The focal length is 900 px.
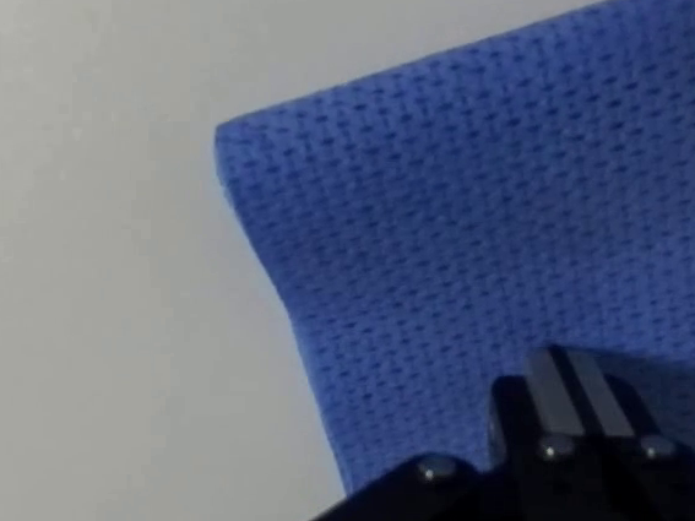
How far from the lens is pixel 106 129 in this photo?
0.579ft

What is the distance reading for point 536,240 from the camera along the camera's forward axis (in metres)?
0.160

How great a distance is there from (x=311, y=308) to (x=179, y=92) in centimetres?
4.7

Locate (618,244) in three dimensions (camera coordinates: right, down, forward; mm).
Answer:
(48, -3, 158)

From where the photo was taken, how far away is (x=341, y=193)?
159mm

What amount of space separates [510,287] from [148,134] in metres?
0.075

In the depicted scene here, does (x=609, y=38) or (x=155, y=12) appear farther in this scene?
(x=155, y=12)

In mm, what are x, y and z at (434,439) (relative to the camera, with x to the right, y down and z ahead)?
(17, 36, 177)

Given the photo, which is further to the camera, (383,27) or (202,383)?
(202,383)

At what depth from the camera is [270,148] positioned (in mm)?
157

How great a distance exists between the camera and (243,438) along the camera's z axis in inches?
7.66

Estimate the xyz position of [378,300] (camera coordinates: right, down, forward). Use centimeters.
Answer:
(0.6, 0.8, 16.7)

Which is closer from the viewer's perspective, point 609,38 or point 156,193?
point 609,38

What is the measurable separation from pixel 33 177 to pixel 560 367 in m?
0.108

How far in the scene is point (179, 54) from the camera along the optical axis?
17.1cm

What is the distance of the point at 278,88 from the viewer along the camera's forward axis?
17.1 centimetres

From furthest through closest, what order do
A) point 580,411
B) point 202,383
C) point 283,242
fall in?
point 202,383
point 283,242
point 580,411

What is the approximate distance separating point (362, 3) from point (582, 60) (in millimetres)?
42

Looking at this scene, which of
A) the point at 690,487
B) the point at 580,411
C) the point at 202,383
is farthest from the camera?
the point at 202,383

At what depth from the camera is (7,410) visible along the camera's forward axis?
0.650ft

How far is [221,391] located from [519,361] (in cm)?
6.4

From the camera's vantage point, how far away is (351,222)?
16.1 cm
